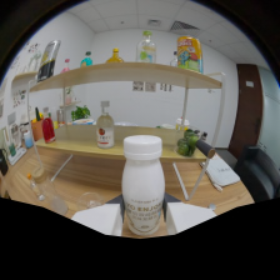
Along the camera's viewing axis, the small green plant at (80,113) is 1.28 m out.
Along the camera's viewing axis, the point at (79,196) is 0.26 m out.
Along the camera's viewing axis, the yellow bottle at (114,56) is 0.24 m out.
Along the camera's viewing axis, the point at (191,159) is 0.21 m out.
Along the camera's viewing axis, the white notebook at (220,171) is 0.37 m out.
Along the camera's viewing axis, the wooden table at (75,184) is 0.30 m out.
